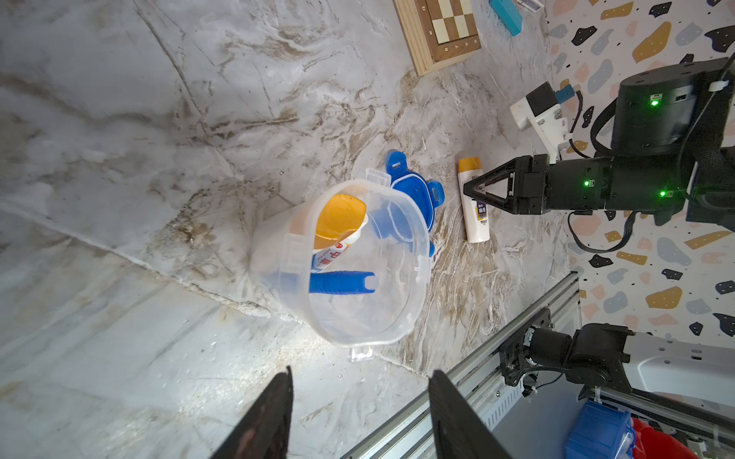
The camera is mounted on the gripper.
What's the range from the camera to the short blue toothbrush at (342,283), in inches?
7 in
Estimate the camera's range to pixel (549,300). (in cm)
58 cm
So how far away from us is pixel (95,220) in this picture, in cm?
17 cm
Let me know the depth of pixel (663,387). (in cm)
34 cm
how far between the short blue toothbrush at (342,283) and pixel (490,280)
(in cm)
36 cm
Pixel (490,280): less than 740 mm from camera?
yes
